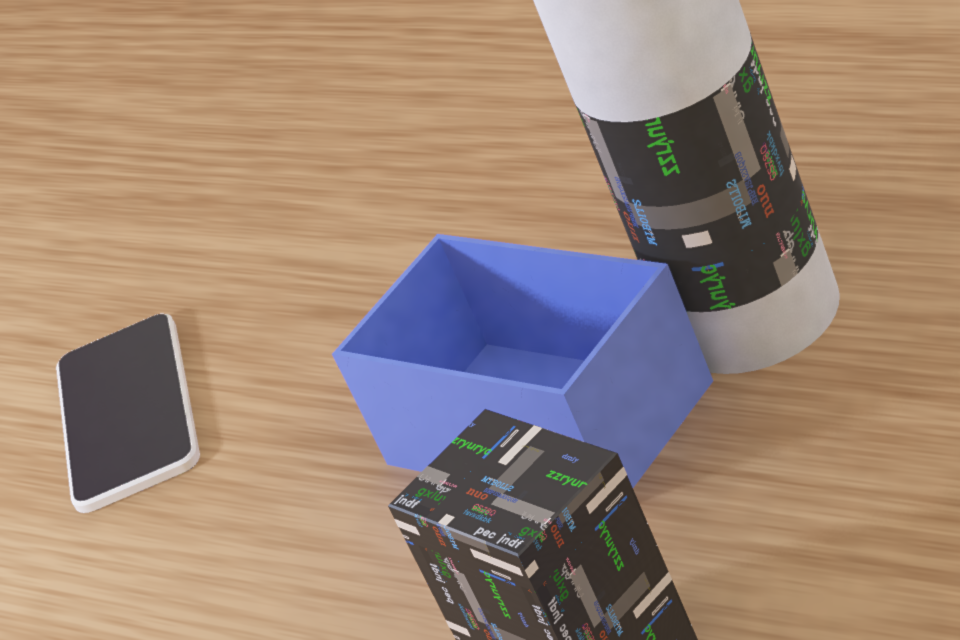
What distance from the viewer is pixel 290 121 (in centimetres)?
160.8

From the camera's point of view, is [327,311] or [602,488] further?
[327,311]

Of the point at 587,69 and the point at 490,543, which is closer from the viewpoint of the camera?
the point at 490,543

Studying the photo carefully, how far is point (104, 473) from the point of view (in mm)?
1365

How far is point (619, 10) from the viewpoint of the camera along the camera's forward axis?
3.717 ft

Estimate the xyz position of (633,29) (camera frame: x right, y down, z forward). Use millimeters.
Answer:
(68, -129, 1139)

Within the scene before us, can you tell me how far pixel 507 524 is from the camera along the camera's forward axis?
3.363 ft

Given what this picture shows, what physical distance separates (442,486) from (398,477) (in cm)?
23.0

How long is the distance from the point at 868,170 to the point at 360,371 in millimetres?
298

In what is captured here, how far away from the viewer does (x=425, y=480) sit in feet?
3.497

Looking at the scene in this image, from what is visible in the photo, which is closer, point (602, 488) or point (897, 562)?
point (602, 488)

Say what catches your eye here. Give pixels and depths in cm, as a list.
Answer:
- bin [525,341]: 132.1 cm

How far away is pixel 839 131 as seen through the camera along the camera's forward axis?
138.7 centimetres

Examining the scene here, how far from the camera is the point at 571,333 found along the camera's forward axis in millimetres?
1293

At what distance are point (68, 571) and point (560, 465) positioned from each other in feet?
1.244

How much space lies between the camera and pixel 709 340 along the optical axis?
1.248 metres

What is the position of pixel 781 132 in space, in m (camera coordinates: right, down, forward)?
(0.143, -0.089, 1.215)

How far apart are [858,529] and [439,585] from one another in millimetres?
195
